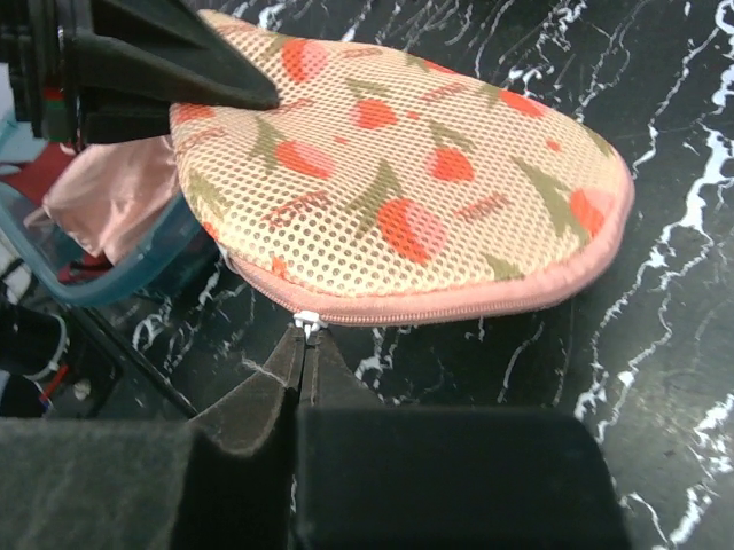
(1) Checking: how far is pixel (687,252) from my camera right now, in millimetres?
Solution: roughly 282 mm
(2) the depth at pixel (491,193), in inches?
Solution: roughly 6.8 in
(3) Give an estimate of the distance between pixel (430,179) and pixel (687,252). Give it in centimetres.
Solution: roughly 18.6 cm
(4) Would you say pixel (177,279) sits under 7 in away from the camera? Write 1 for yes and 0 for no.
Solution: 0
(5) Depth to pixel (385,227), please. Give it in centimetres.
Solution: roughly 15.3 cm
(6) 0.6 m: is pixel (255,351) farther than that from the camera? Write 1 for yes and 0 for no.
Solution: 0
